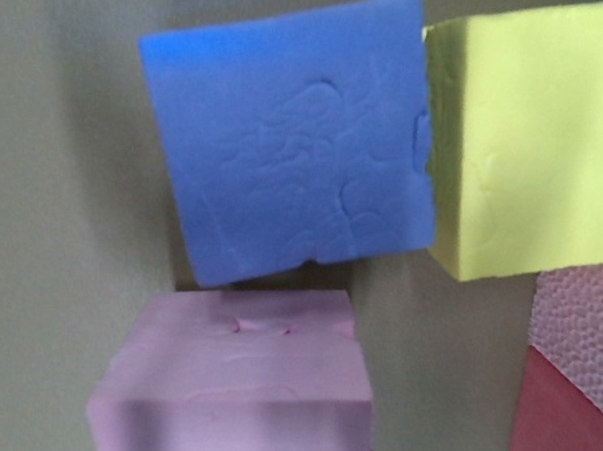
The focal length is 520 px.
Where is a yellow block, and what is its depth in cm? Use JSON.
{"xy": [570, 107], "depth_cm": 11.5}
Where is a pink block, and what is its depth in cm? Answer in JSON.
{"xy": [231, 407], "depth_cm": 10.9}
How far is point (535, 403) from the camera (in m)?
0.209
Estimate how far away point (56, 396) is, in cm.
20.4
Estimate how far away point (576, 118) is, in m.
0.116
